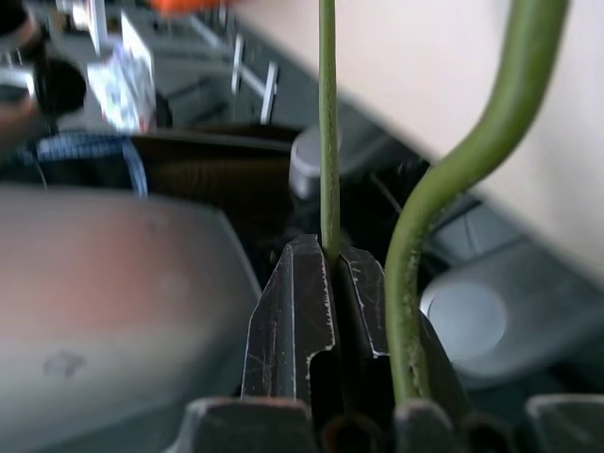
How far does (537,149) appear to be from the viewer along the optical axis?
0.381 feet

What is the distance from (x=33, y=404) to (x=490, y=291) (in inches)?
11.44

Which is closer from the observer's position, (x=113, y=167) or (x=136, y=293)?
(x=136, y=293)

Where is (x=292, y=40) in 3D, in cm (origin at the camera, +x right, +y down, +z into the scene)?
(-0.3, -11.0, 21.9)

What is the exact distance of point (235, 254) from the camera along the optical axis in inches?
11.59

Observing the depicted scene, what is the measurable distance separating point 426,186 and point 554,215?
8.5cm

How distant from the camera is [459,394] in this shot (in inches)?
2.16

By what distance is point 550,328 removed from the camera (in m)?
0.256

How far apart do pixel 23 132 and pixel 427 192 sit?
398mm

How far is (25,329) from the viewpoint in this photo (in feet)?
0.641

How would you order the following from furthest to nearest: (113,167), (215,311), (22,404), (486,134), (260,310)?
(113,167) → (215,311) → (22,404) → (260,310) → (486,134)

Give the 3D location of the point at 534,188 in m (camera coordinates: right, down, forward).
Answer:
(0.077, -0.012, 0.119)

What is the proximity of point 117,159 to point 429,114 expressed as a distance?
26.63 inches

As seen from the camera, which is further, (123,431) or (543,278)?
(543,278)

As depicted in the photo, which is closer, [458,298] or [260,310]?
[260,310]

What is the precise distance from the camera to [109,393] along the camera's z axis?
0.196m

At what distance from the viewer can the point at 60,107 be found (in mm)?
349

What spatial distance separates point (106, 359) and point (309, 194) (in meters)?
0.273

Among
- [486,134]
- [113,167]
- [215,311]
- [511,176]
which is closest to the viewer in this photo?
[486,134]

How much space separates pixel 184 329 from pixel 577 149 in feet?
0.705

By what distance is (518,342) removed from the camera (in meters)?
0.256

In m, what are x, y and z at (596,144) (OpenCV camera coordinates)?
(0.084, -0.023, 0.103)

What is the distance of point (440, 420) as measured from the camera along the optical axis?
0.160ft
